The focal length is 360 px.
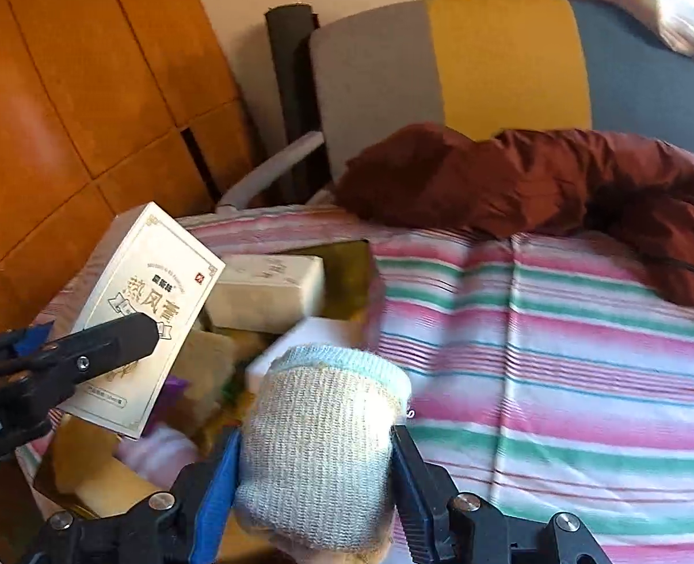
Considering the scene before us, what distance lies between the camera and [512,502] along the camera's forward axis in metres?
0.161

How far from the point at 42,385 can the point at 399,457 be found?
114 millimetres

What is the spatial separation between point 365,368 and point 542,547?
0.266ft

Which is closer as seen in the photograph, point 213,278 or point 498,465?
point 213,278

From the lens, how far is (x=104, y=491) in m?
0.130

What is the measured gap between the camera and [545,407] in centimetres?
20.5

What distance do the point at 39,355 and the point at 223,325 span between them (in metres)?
0.226

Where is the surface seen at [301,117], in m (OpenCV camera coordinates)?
(-0.138, -0.563, 1.098)

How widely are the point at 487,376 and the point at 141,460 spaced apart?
24.9 centimetres

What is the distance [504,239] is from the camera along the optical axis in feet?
1.177

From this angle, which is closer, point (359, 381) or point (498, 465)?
point (359, 381)

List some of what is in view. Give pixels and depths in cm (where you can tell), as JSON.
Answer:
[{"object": "white block", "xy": [308, 339]}, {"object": "rolled grey knit sock", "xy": [320, 448], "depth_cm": 9.3}, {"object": "rust-brown jacket", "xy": [572, 183], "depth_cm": 30.7}, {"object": "pale rectangular box", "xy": [266, 291], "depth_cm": 27.8}, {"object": "shallow gold tray", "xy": [348, 265], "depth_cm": 33.6}, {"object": "striped bedspread", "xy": [572, 373], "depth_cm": 22.0}]

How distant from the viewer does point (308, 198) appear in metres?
1.231

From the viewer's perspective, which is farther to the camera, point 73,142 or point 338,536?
point 73,142

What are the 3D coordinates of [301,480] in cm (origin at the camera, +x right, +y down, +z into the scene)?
(-1.2, 5.4, 8.6)

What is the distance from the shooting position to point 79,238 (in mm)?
814

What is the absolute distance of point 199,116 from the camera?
1.170m

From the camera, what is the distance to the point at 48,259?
0.726 meters
